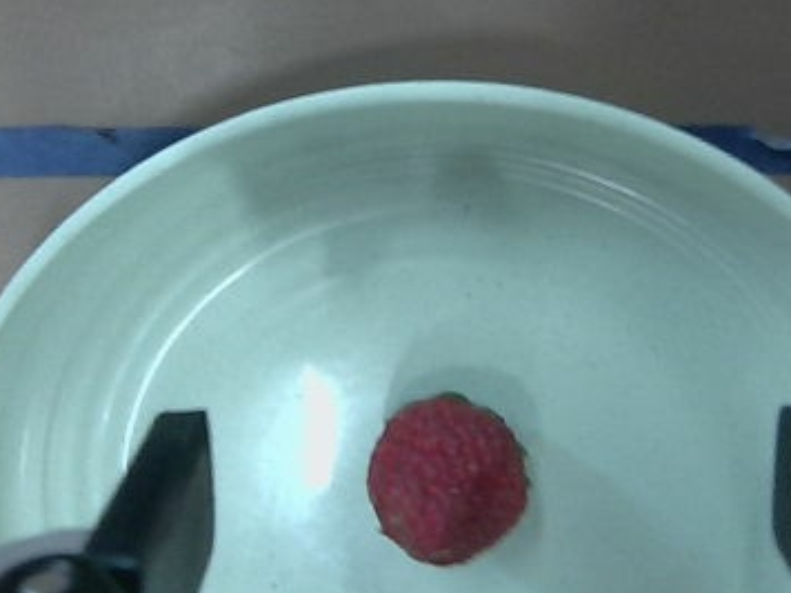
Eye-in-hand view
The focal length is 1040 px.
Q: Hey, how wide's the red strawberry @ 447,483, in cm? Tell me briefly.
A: It measures about 3.1 cm.
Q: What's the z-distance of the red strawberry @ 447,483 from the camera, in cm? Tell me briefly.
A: Estimated at 19.8 cm.
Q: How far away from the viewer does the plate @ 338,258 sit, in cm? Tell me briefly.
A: 19.9 cm or so.
